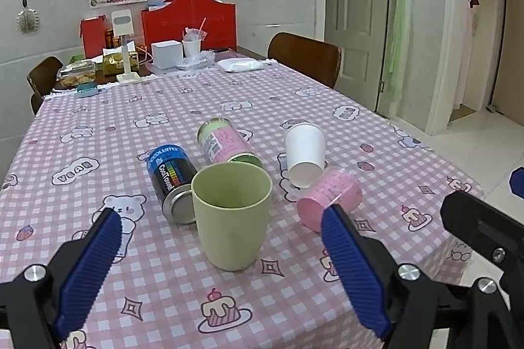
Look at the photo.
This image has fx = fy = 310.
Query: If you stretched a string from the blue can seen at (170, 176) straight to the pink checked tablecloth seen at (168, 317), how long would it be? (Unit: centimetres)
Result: Around 17.3 cm, point to point.
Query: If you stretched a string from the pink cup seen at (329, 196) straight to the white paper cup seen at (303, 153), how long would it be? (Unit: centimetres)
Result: Around 10.3 cm, point to point.
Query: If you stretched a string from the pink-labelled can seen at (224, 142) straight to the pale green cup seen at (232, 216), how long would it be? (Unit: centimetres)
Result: Around 19.0 cm, point to point.
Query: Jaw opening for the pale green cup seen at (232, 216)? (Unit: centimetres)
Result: About 7.1 cm.
